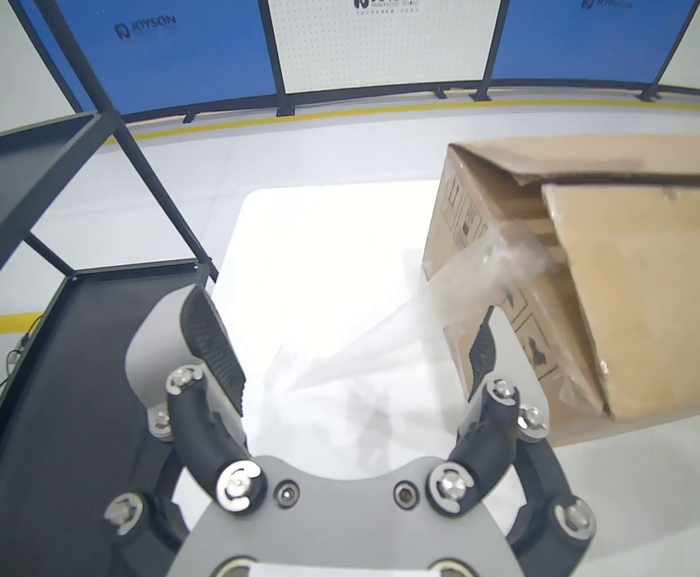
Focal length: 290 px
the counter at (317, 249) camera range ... 41.2 cm
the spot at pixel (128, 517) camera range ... 5.9 cm
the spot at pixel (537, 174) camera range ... 16.3 cm
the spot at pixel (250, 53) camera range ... 184.3 cm
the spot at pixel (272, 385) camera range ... 29.4 cm
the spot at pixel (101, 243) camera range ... 133.5 cm
